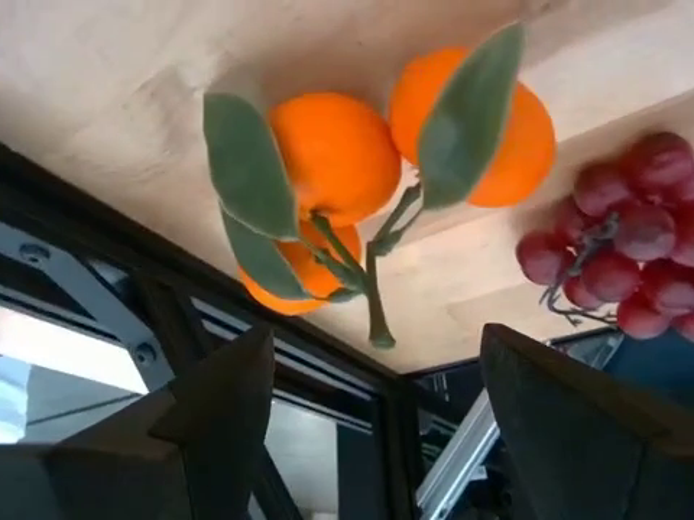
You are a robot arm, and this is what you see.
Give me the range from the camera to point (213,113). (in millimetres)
129 millimetres.
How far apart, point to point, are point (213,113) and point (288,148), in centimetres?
2.7 centimetres.
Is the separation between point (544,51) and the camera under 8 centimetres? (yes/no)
No.
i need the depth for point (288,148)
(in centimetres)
12.0 centimetres.
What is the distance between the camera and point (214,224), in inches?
7.4 inches.
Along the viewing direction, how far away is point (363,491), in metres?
0.329 metres.
